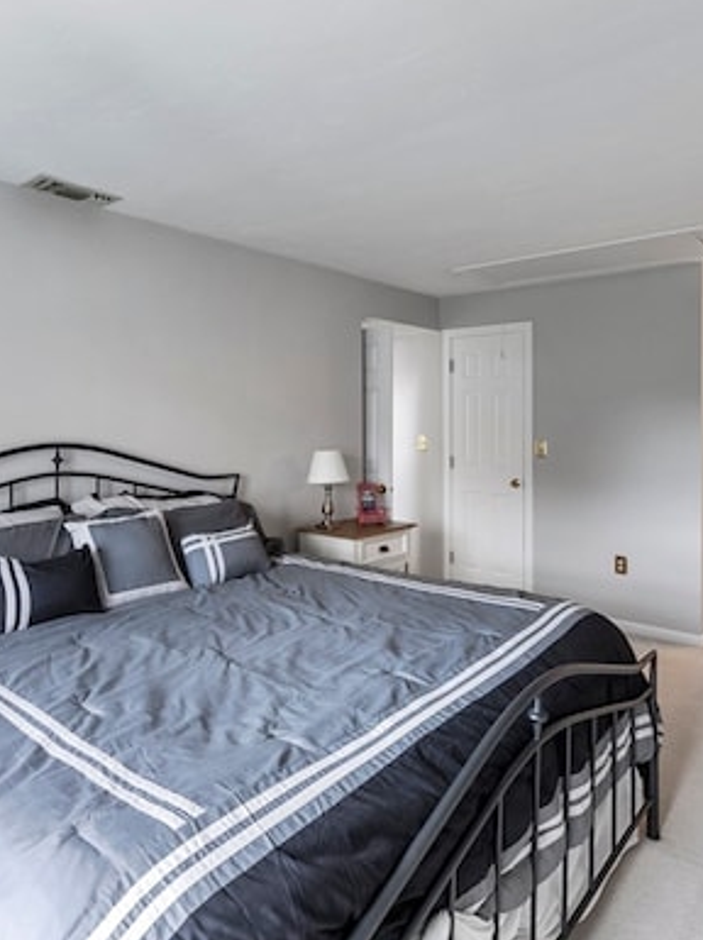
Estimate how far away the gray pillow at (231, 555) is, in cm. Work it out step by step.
Opposite edges: (183, 564), (265, 544)
Physical size ≈ 36.2 cm
Size in pixels = √((265 - 183)² + (564 - 544)²) = 84 px
Focal length ≈ 680 px
Distance = focal length × physical size / size in pixels = 680 × 36.2 / 84 = 293.0 cm
